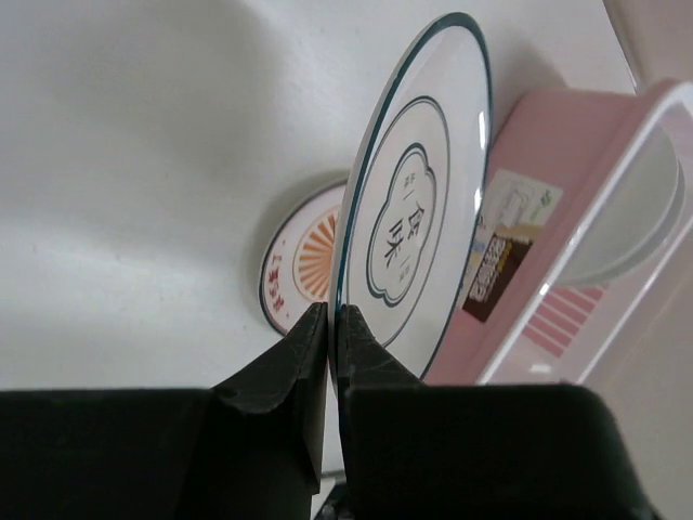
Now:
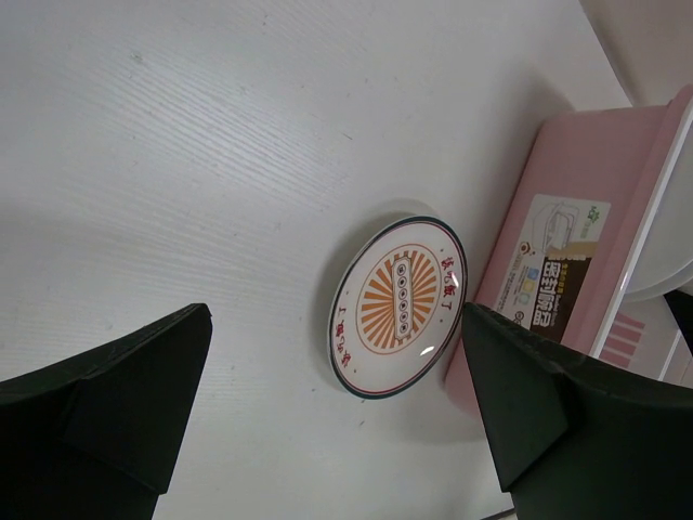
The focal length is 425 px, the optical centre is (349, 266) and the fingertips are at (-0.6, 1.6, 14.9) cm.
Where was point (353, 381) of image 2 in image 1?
[283, 324]
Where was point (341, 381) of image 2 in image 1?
[270, 323]
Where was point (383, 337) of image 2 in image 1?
[321, 287]
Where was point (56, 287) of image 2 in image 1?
out of view
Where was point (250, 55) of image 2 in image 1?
out of view
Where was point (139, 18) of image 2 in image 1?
out of view
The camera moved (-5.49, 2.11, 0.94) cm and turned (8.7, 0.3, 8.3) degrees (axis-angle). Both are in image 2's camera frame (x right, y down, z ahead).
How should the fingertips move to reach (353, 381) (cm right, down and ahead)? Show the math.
Match in image 1: (283, 324)
Lens distortion: small
Corrected for the turn = (283, 324) rotated by (-8.7, -0.3, -8.3) degrees = (293, 401)
Shift in x = 293 - 353 = -60 px
Pixels from centre = 293 - 349 = -56 px
Depth = (focal length · move right - pixels from centre · move ahead) / shift = (425 · (-5.49) - (-56) · 0.94) / (-60) = (-2333.25 - (-52.64)) / (-60) = -2280.61 / (-60) = 38.0 cm
Right of the camera = (x - centre x) · depth / focal length = (353 - 349) · 38.0 / 425 = 0.4 cm
Down from the camera = (y - centre y) · depth / focal length = (381 - 266) · 38.0 / 425 = 10.3 cm
Offset = (right, down, depth) - fingertips = (0.4, 10.3, 38.0) - (-0.6, 1.6, 14.9) = (1.0, 8.7, 23.1) cm
Would the fingertips close on that exact spot? no
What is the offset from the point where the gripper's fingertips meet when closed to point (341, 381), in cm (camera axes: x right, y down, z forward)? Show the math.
Match in image 1: (270, 323)
Lens distortion: small
Corrected for the turn = (270, 323) rotated by (-8.7, -0.3, -8.3) degrees = (279, 402)
Shift in x = 279 - 341 = -62 px
Pixels from centre = 279 - 349 = -70 px
Depth = (focal length · move right - pixels from centre · move ahead) / shift = (425 · (-5.49) - (-70) · 0.94) / (-62) = (-2333.25 - (-65.8)) / (-62) = -2267.45 / (-62) = 36.6 cm
Right of the camera = (x - centre x) · depth / focal length = (341 - 349) · 36.6 / 425 = -0.7 cm
Down from the camera = (y - centre y) · depth / focal length = (381 - 266) · 36.6 / 425 = 9.9 cm
Offset = (right, down, depth) - fingertips = (-0.7, 9.9, 36.6) - (-0.6, 1.6, 14.9) = (-0.1, 8.3, 21.7) cm
Would the fingertips close on that exact spot? no
